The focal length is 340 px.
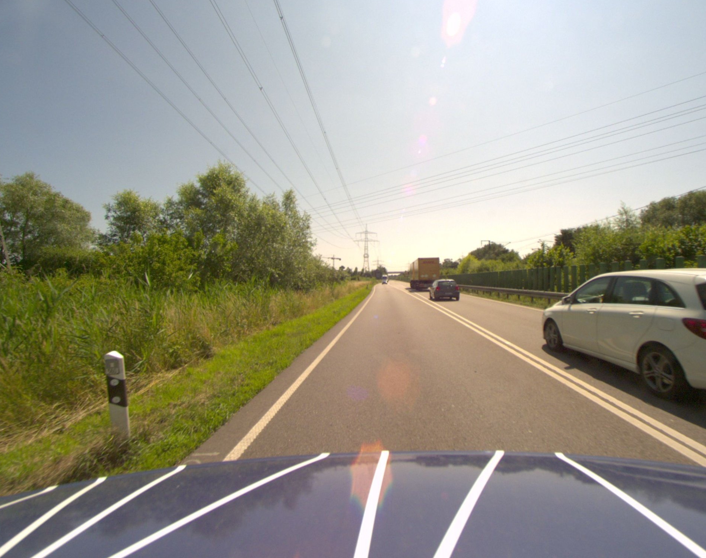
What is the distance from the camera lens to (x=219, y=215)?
1640 cm

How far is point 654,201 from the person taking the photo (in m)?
58.0

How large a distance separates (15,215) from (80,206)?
5.37 m

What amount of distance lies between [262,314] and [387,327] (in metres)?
4.15

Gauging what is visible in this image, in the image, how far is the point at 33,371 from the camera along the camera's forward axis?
4.39 meters

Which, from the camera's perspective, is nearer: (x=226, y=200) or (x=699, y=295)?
(x=699, y=295)

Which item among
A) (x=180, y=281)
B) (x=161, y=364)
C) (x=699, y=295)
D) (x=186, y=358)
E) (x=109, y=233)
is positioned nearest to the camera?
(x=699, y=295)

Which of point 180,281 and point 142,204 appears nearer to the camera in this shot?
point 180,281

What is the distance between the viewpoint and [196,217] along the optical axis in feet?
60.1

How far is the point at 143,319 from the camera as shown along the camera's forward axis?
240 inches

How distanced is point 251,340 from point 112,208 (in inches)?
397

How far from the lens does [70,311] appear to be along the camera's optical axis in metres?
8.11

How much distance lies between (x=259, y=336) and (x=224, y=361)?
2.69m

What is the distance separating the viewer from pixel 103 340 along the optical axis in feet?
18.2

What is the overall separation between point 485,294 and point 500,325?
18.2 metres

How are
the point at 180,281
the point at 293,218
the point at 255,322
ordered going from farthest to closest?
1. the point at 293,218
2. the point at 180,281
3. the point at 255,322

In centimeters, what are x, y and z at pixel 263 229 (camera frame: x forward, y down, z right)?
(1783, -252, -444)

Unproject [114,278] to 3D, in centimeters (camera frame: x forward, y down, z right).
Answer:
(1308, 0, -847)

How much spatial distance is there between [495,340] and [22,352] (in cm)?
882

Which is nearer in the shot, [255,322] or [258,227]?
[255,322]

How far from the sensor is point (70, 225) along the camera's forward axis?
37313 mm

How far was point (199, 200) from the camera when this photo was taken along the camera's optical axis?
18174 mm

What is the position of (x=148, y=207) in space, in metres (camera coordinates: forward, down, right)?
(16.23, -3.19, -9.04)
